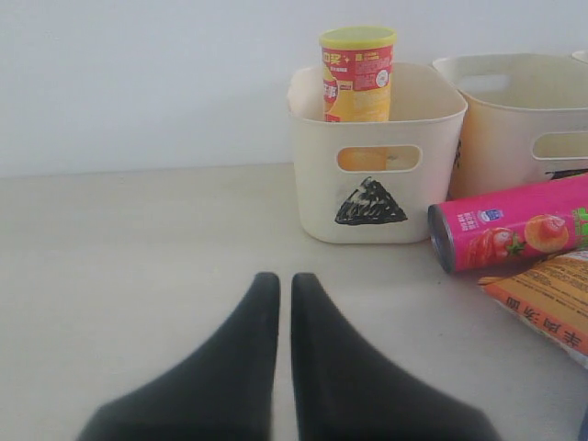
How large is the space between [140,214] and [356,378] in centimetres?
54.6

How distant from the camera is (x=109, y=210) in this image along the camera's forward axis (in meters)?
0.58

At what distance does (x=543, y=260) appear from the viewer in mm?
407

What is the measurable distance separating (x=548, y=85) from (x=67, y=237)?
25.05 inches

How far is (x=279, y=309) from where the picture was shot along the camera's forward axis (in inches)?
3.89

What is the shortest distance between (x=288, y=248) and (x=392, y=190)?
5.09 inches

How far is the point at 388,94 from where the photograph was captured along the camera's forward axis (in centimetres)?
42.7

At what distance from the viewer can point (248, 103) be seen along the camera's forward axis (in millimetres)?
648

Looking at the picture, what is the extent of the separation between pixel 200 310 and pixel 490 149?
1.058ft

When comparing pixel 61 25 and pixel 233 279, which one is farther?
pixel 61 25

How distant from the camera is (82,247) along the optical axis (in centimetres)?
51.0

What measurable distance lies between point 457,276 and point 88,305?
349 millimetres

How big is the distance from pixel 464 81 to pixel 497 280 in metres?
0.35

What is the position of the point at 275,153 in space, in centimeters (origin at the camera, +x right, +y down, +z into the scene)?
(-2.6, -7.1, 69.0)

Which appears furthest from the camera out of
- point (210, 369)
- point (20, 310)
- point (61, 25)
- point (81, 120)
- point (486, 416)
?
point (81, 120)

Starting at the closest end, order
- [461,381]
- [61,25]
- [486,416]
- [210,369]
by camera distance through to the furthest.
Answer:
[210,369]
[486,416]
[461,381]
[61,25]

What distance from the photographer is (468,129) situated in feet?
1.55

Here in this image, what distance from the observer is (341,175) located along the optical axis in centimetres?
43.8

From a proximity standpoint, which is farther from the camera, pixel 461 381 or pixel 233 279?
pixel 233 279

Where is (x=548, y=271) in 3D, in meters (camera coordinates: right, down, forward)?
(0.204, 0.057, 0.362)

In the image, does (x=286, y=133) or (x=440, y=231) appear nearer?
(x=440, y=231)

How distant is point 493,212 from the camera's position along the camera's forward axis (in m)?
0.39

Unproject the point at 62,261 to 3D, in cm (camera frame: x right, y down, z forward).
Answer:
(-24.5, 6.6, 48.8)
